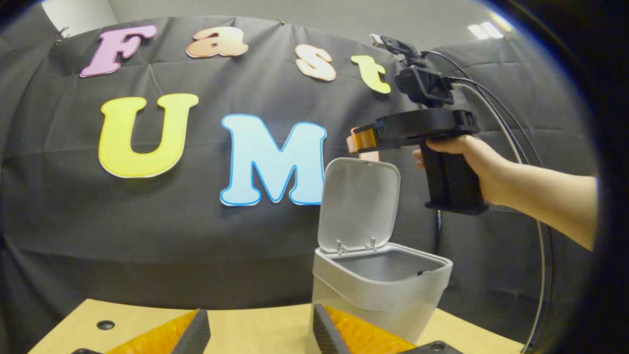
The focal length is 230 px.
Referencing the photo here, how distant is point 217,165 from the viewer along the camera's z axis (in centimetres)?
73.3

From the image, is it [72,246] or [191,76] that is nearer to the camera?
[72,246]

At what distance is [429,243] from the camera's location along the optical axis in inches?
41.72

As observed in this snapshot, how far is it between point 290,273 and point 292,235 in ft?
0.554

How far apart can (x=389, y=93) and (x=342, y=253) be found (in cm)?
114.7

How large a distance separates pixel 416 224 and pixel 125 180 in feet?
4.271

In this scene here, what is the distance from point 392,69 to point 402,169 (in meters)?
0.795

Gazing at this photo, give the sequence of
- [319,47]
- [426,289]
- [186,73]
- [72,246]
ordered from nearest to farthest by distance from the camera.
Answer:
[426,289] → [72,246] → [186,73] → [319,47]

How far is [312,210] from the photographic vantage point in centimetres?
86.2

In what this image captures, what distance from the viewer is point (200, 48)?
78.1cm

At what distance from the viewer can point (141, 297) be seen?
0.520 meters

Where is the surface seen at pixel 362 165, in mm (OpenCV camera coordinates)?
(113, -33, 524)

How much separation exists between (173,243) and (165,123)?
488 millimetres

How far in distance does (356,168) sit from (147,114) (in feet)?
2.438

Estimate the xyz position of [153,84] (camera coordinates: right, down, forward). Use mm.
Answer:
(-585, -455, 671)

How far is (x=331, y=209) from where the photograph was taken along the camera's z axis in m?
0.487

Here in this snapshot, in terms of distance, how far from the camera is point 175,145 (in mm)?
678

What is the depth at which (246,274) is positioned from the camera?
0.705 meters

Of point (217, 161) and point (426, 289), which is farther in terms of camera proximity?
point (217, 161)

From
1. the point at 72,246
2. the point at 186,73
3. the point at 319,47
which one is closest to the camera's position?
the point at 72,246

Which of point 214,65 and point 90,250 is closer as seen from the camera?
point 90,250

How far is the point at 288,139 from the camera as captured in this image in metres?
0.865

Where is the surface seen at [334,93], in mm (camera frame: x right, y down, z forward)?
(114, -455, 1032)
